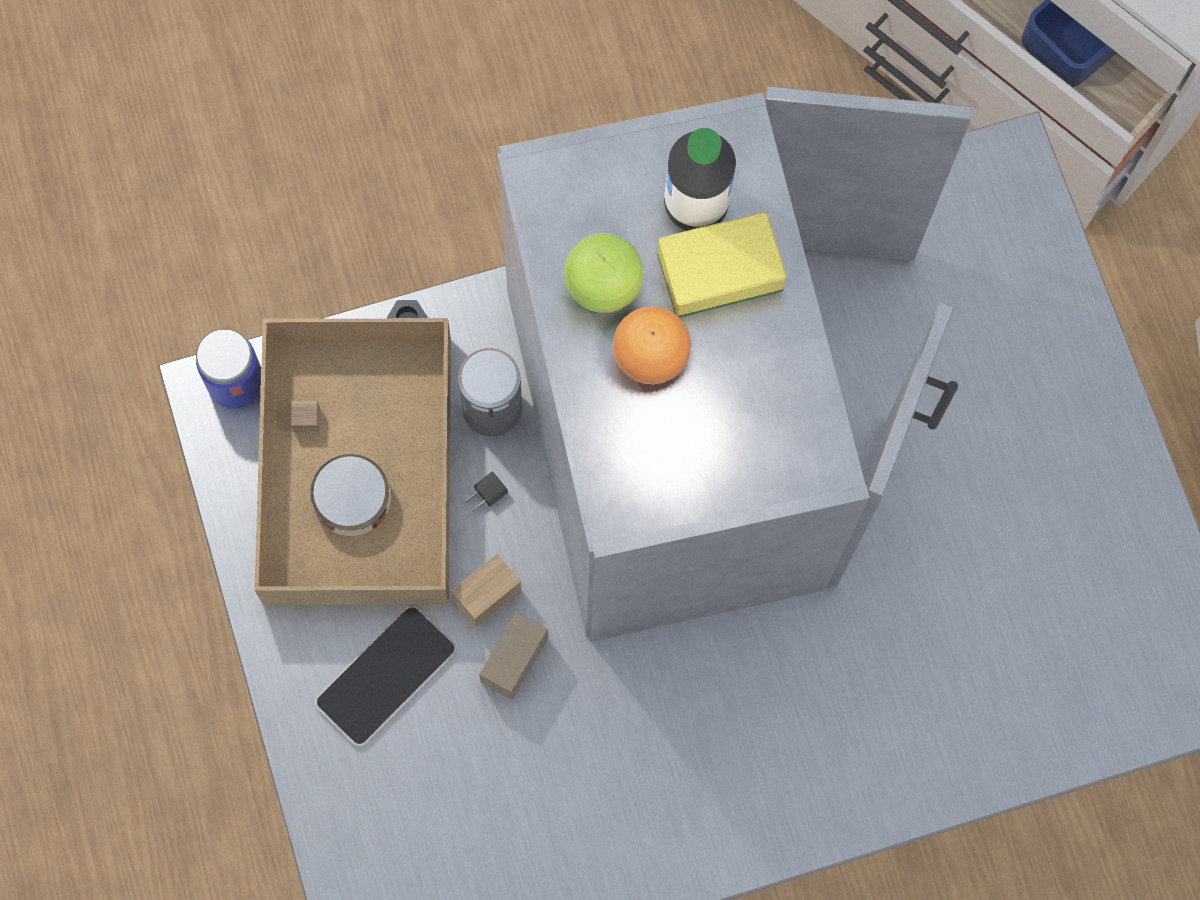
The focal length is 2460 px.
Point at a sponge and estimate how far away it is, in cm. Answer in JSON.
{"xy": [721, 264], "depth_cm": 228.7}
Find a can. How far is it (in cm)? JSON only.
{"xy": [490, 392], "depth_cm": 259.0}
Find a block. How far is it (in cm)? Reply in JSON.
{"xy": [305, 416], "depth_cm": 267.4}
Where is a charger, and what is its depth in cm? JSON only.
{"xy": [489, 490], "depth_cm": 267.1}
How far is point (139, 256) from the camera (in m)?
3.664
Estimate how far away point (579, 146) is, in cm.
235.9
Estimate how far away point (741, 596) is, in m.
2.590
